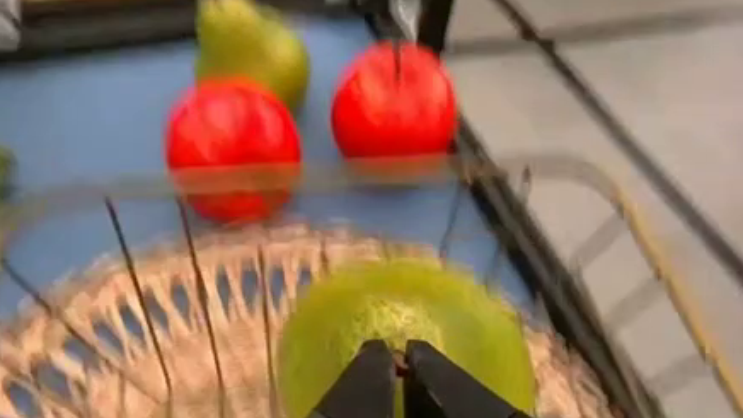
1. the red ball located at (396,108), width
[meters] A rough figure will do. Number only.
0.07
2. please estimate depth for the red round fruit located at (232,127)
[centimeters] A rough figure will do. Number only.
30
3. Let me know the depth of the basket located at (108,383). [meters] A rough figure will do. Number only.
0.28
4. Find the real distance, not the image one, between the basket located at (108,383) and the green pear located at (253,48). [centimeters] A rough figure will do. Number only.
21
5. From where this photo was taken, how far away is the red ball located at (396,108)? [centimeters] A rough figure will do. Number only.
33
